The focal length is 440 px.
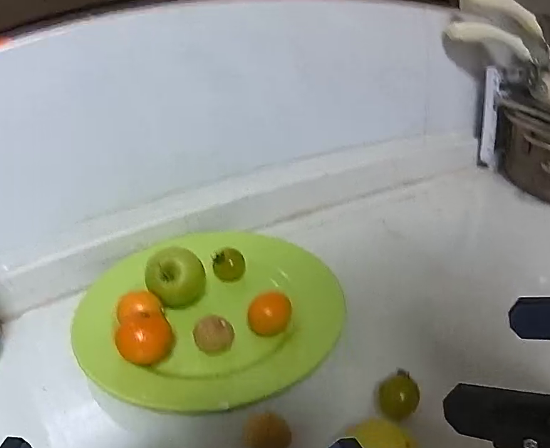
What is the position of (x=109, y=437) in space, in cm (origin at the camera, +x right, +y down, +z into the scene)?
(-10.6, 13.8, 24.5)

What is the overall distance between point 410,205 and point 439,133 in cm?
16.5

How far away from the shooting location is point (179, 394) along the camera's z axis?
10.28 inches

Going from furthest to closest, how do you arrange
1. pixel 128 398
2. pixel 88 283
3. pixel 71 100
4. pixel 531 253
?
1. pixel 531 253
2. pixel 88 283
3. pixel 71 100
4. pixel 128 398

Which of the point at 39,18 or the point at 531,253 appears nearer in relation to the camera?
the point at 39,18

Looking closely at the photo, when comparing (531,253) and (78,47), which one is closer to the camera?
(78,47)

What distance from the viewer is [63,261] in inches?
14.91

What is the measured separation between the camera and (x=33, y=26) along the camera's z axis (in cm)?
35.4

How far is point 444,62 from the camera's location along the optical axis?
57.7 centimetres

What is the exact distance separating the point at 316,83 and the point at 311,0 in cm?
9.6

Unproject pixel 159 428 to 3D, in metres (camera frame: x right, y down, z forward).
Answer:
(-0.072, 0.131, 0.253)

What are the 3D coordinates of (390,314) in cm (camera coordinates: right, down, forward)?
(9.9, 7.1, 35.4)

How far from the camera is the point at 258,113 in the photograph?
0.454 m

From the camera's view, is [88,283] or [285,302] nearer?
[285,302]

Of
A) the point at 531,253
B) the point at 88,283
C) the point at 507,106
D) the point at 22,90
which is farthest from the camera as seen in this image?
the point at 507,106

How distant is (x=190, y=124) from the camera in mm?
418

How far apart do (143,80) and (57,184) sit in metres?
0.125

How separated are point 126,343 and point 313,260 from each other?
183 millimetres

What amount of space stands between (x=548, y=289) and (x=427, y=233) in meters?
0.152

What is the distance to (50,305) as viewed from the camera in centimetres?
37.8

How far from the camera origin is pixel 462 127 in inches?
25.59

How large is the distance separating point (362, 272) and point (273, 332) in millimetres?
131

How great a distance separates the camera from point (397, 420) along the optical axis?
254 millimetres
